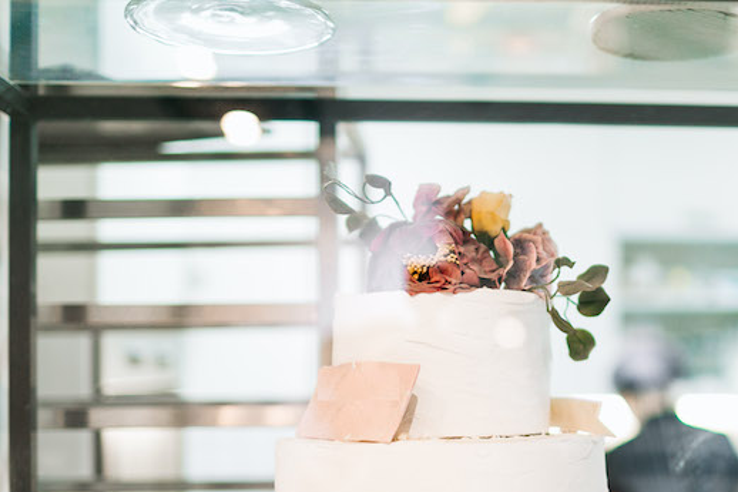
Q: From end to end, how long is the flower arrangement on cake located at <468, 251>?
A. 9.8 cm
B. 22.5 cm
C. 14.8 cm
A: B
